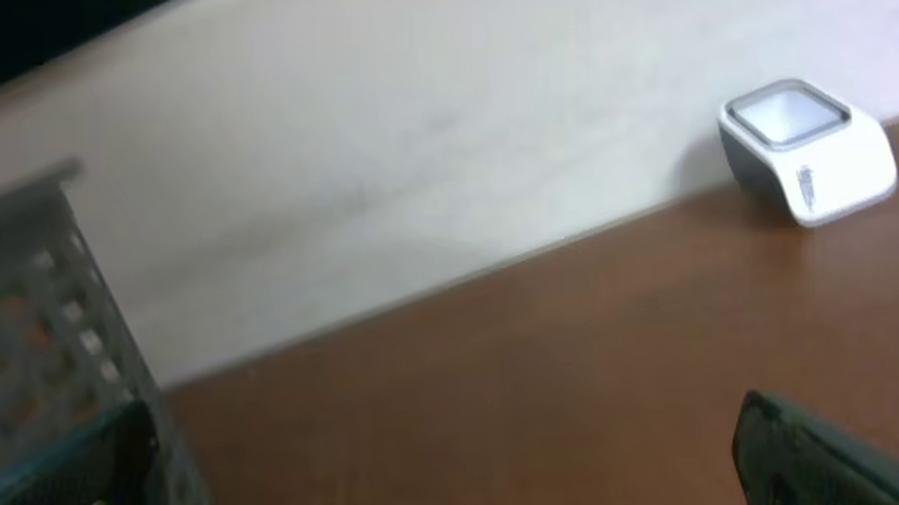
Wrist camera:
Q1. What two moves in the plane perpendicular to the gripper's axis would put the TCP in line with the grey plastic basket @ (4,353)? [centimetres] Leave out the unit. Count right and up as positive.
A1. -21.7, -11.1

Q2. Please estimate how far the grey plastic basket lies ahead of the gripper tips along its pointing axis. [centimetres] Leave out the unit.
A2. 15.4

